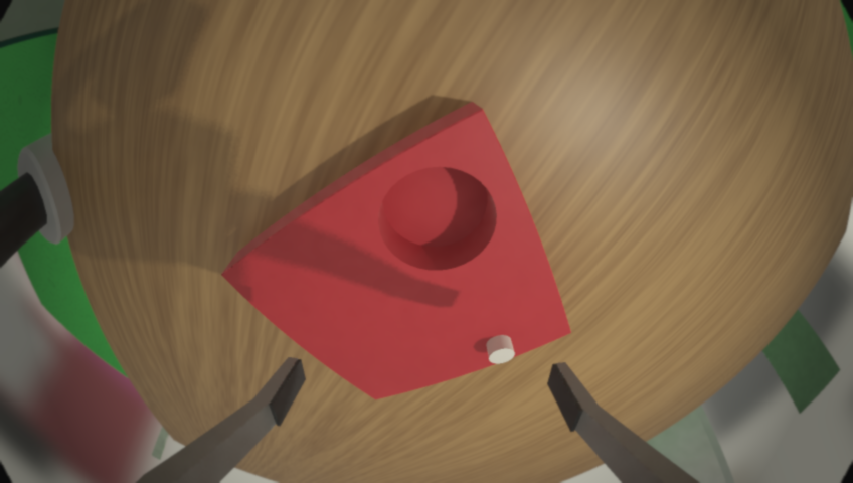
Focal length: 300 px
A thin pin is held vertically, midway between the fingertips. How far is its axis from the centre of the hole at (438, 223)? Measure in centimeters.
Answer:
3.6
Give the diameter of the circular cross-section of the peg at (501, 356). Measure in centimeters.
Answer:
1.4
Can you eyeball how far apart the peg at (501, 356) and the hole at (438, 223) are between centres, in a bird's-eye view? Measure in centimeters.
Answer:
8.2
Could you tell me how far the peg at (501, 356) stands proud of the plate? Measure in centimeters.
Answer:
0.9
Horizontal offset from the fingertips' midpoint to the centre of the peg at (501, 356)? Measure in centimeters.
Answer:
5.5
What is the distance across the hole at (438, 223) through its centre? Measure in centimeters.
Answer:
4.4
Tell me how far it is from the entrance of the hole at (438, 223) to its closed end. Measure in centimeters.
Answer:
1.7
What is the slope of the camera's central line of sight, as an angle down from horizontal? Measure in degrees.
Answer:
57
